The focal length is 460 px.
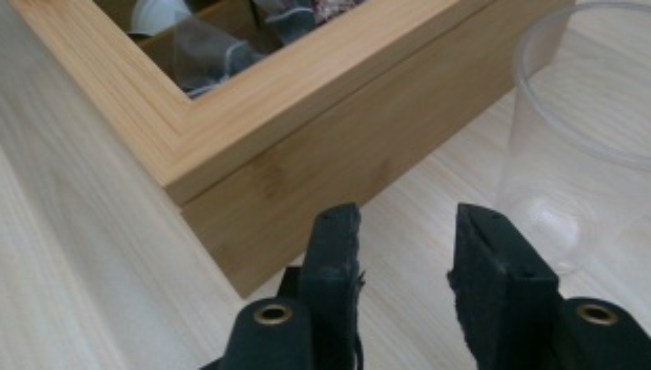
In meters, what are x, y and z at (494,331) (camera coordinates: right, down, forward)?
(0.028, 0.025, 0.073)

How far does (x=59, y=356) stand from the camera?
0.647ft

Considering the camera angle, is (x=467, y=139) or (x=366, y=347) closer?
(x=366, y=347)

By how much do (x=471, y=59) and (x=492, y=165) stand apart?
0.184 ft

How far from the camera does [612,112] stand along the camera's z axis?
0.168m

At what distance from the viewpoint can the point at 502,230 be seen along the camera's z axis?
8.6 centimetres

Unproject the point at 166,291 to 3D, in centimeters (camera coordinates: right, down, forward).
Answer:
(-7.0, 4.8, 20.9)

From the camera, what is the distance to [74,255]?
0.226 meters

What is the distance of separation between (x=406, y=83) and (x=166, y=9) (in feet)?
0.435

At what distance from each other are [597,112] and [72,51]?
0.641 feet

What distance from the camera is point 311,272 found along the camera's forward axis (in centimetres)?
7.5

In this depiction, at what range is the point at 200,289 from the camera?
208mm

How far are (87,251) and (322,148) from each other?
13.3 centimetres

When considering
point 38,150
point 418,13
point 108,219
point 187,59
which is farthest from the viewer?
point 38,150

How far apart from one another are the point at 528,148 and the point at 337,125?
67 millimetres

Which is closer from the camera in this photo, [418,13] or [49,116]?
[418,13]

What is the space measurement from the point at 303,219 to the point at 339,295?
121mm

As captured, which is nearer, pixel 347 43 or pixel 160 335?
pixel 347 43

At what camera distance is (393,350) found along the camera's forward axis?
0.598 feet

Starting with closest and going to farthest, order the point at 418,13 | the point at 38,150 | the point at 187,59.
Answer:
the point at 418,13
the point at 187,59
the point at 38,150

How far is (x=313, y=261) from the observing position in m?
0.079

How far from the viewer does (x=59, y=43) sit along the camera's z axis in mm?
174

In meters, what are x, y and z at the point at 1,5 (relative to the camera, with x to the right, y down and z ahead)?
(-0.230, -0.128, 0.354)
